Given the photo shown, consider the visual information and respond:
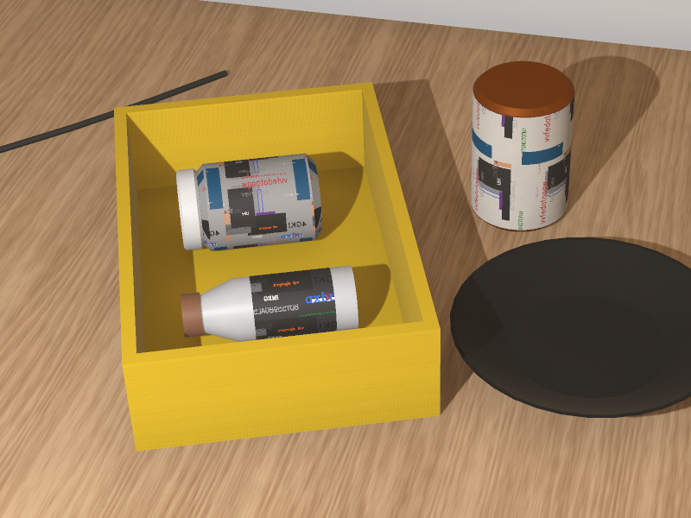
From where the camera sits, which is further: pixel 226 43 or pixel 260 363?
pixel 226 43

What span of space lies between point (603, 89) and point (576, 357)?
0.353 metres

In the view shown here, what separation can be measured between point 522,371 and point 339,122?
0.280m

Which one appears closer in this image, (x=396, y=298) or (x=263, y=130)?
(x=396, y=298)

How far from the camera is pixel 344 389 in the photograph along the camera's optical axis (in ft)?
3.378

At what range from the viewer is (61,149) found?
1320mm

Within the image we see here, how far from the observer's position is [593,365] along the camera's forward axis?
3.551 ft

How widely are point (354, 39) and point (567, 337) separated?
1.469 feet

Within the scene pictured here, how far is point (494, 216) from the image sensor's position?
120.4 cm

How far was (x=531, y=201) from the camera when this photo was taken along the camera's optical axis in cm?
118.8

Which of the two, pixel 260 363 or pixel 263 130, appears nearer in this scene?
pixel 260 363

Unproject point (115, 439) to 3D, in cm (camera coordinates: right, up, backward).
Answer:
(-15.1, -11.8, -104.8)

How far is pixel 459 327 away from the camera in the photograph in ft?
3.575

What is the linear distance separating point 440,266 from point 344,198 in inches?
4.33

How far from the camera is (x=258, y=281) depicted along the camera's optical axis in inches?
43.21

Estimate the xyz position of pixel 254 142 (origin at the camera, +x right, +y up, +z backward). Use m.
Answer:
(-0.071, 0.092, -1.253)

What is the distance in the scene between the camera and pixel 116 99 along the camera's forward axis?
1.378 m
